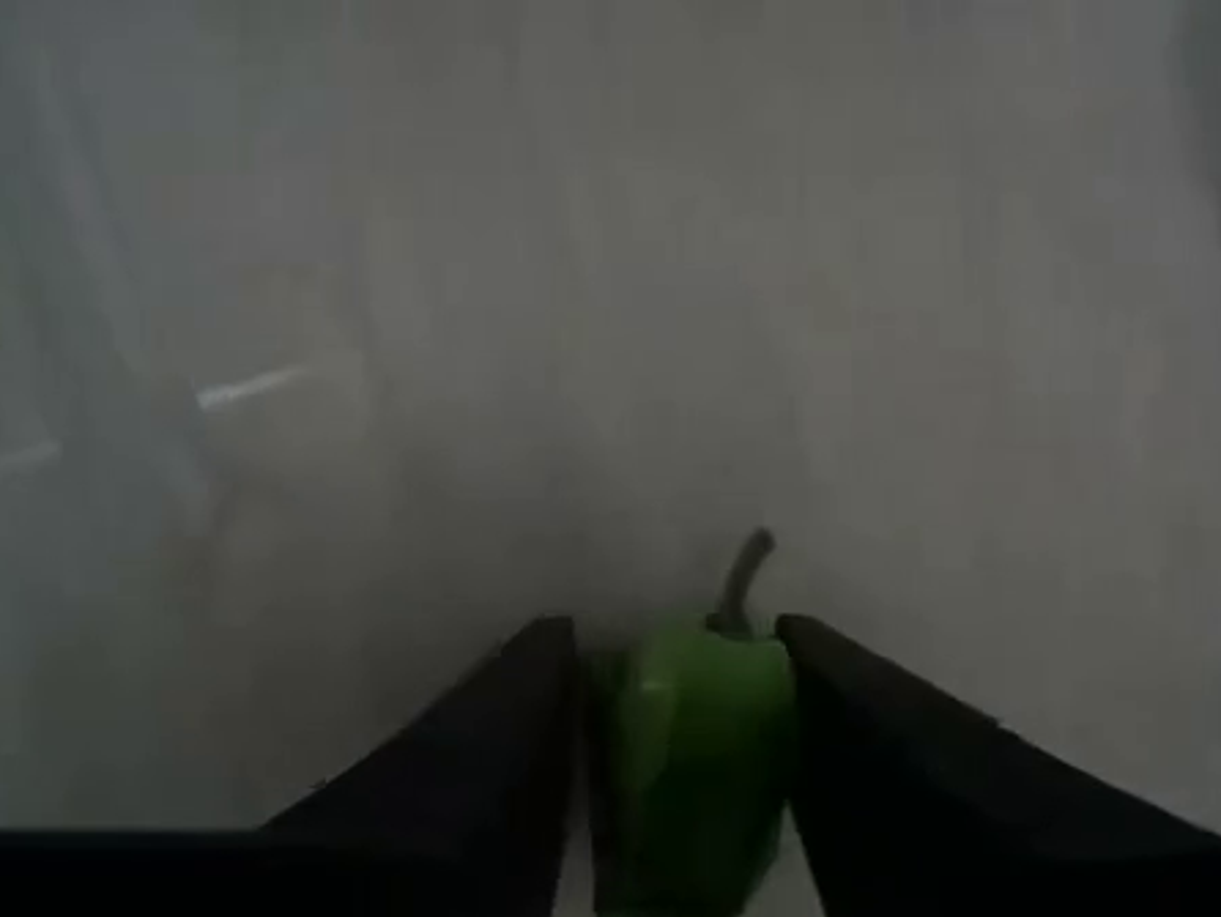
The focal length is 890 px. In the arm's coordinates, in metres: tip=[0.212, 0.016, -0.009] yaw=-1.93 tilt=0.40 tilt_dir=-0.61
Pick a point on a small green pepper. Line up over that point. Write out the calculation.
Small green pepper: pixel (688, 754)
Where the gripper would land: (680, 649)
Gap right in the image: about -0.002 m
Gap up in the image: about -0.008 m
Image right, in the arm's axes = (cos(yaw), sin(yaw)) = (cos(-1.93), sin(-1.93)) = (-0.352, -0.936)
Image up, in the arm's axes = (-sin(yaw), cos(yaw)) = (0.936, -0.352)
Move = gap right * image right + gap up * image up = -0.002 * (-0.352, -0.936) + (-0.008) * (0.936, -0.352) = (-0.007, 0.005) m
Target = tip + move = (0.212, 0.016) + (-0.007, 0.005) = (0.205, 0.021) m
Distance to move = sqrt((-0.007)^2 + 0.005^2) = 0.009 m
Lined up to begin with (within 0.02 m)? 0.009 < 0.02, so yes
